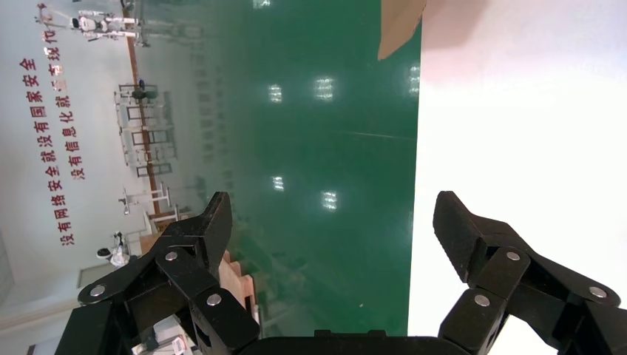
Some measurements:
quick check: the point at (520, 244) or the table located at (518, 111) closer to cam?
the point at (520, 244)
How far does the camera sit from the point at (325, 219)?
0.533 m
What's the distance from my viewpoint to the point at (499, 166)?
0.280 m
